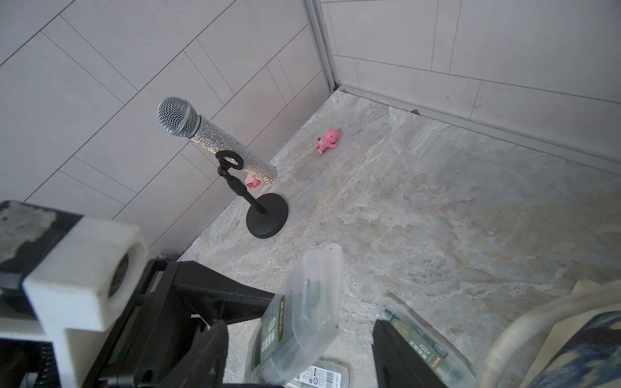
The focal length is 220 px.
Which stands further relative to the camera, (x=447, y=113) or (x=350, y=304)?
(x=447, y=113)

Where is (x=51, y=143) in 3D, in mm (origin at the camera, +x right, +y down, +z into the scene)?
(-472, -111, 412)

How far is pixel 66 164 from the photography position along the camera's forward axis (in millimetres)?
439

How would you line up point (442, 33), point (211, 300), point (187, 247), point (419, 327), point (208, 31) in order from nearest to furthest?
1. point (211, 300)
2. point (419, 327)
3. point (442, 33)
4. point (208, 31)
5. point (187, 247)

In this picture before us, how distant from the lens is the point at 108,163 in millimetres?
479

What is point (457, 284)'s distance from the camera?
34.4 cm

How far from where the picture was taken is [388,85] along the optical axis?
54.4cm

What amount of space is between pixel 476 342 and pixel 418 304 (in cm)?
8.0

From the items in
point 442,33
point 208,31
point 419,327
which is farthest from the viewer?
point 208,31

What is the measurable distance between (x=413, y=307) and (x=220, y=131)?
1.370 feet

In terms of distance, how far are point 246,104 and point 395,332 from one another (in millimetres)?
615

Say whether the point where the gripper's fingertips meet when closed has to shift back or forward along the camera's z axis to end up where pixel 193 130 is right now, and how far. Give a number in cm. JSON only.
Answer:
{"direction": "forward", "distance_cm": 23.3}

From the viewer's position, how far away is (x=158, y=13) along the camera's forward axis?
409 millimetres

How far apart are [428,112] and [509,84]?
0.148 m

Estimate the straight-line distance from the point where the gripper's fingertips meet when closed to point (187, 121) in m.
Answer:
0.320

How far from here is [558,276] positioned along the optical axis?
0.991ft

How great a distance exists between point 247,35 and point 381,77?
336 mm

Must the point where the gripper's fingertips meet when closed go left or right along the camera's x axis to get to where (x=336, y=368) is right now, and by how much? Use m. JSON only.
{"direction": "right", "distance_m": 0.059}

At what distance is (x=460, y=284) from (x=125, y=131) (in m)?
0.693

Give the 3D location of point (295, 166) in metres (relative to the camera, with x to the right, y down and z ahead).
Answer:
(-0.015, -0.101, 0.604)

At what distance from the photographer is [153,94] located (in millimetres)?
463

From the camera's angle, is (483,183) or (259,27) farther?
(259,27)

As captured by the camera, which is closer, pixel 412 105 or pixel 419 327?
pixel 419 327

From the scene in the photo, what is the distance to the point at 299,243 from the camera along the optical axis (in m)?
0.492

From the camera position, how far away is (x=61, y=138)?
0.417 m

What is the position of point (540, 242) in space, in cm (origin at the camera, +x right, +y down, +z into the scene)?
(36.2, 5.1, 32.7)

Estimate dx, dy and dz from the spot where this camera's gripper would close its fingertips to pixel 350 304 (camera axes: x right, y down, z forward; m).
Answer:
(0.089, 0.116, 0.298)
